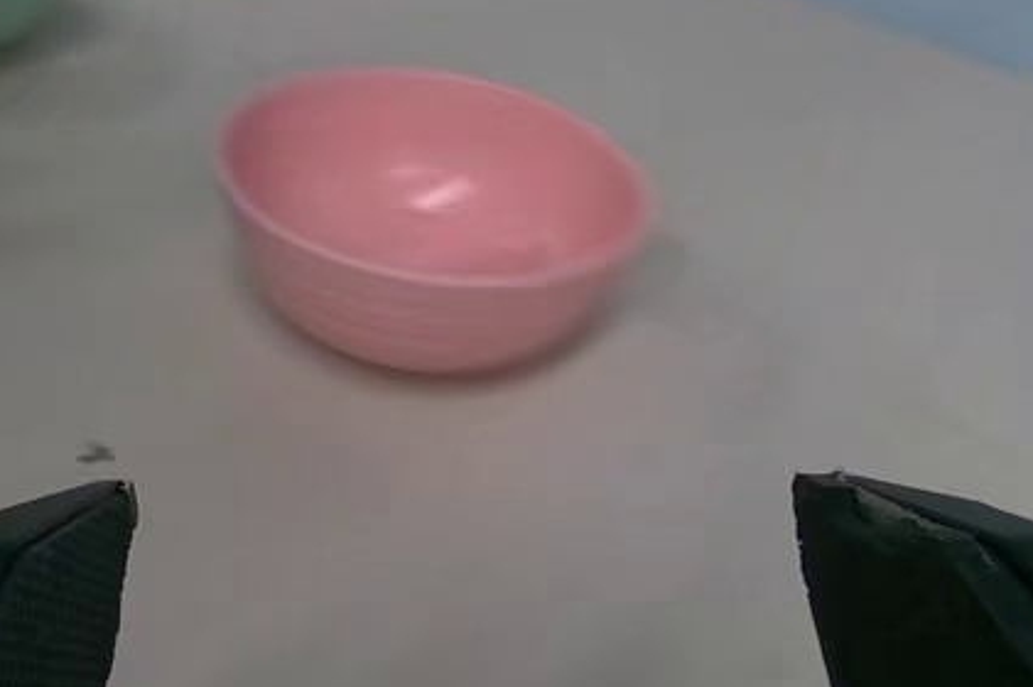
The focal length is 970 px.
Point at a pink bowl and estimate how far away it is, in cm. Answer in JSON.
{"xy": [428, 212], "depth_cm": 34.3}
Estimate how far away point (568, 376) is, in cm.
31.0
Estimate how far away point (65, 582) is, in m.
0.083
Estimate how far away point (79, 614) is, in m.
0.086
